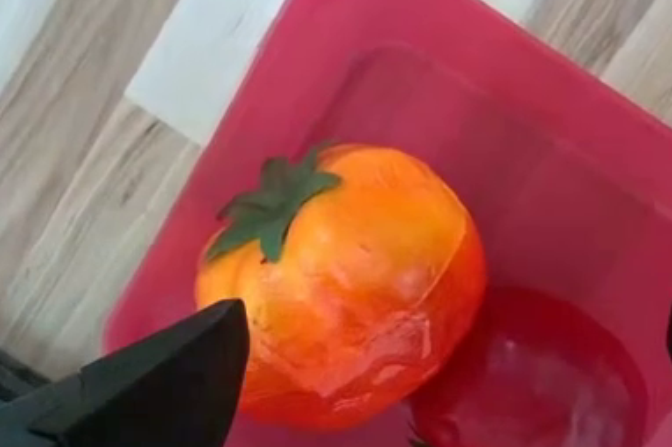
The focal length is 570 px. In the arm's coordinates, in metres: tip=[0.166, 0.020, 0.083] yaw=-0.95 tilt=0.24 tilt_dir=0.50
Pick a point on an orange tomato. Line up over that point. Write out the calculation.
Orange tomato: at (363, 296)
Going straight down, the gripper lands at: (448, 301)
Gap right in the picture: about -0.019 m
Gap up in the picture: about 0.003 m
Picture right, in the arm's axes = (cos(yaw), sin(yaw)) = (cos(-0.95), sin(-0.95)) = (0.582, -0.813)
Picture up, in the arm's axes = (-sin(yaw), cos(yaw)) = (0.813, 0.582)
Move = gap right * picture right + gap up * picture up = -0.019 * (0.582, -0.813) + 0.003 * (0.813, 0.582) = (-0.009, 0.017) m
Target = tip + move = (0.166, 0.020) + (-0.009, 0.017) = (0.157, 0.037) m
Length of the move = sqrt((-0.009)^2 + 0.017^2) = 0.019 m
Already lined up (within 0.02 m)? 0.019 < 0.02, so yes
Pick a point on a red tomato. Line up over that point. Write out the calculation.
Red tomato: at (532, 405)
Going straight down, the gripper lands at: (448, 301)
Gap right in the picture: about 0.025 m
Gap up in the picture: about -0.032 m
Picture right, in the arm's axes = (cos(yaw), sin(yaw)) = (cos(-0.95), sin(-0.95)) = (0.582, -0.813)
Picture up, in the arm's axes = (-sin(yaw), cos(yaw)) = (0.813, 0.582)
Move = gap right * picture right + gap up * picture up = 0.025 * (0.582, -0.813) + (-0.032) * (0.813, 0.582) = (-0.011, -0.039) m
Target = tip + move = (0.166, 0.020) + (-0.011, -0.039) = (0.155, -0.019) m
Length of the move = sqrt((-0.011)^2 + (-0.039)^2) = 0.041 m
Already lined up (within 0.02 m)? 0.041 >= 0.02, so no
